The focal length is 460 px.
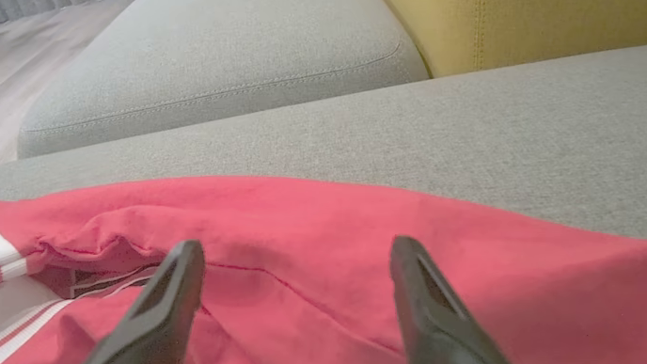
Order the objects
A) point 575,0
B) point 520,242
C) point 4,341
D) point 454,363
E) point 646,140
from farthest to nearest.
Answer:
point 575,0 → point 646,140 → point 4,341 → point 520,242 → point 454,363

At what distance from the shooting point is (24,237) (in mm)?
192

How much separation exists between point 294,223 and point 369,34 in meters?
0.51

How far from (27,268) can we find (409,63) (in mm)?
503

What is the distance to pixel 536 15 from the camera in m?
0.48

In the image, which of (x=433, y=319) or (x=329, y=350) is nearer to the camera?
(x=433, y=319)

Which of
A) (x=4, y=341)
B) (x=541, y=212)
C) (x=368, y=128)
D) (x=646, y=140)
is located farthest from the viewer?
(x=368, y=128)

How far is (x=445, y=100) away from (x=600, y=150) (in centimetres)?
11.5

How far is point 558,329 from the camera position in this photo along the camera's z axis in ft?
0.40

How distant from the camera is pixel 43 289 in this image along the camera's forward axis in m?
0.20

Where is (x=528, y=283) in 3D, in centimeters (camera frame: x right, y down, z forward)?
(5.4, 2.7, 12.4)

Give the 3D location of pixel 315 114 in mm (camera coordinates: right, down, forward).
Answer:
(-7, -52, 365)

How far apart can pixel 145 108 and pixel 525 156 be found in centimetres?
45.7

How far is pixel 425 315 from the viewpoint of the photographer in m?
0.08

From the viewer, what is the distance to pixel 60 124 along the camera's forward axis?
575 millimetres

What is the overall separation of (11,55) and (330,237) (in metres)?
3.02

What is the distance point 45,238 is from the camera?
0.19 meters

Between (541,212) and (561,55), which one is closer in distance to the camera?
(541,212)

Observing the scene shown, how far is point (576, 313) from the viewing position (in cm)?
12.4

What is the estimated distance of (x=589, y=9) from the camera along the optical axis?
48.0cm

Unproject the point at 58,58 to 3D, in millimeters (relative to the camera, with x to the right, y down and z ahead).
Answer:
(-1308, -610, 2233)

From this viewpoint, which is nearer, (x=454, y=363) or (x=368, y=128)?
(x=454, y=363)

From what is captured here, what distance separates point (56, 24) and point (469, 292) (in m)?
3.49
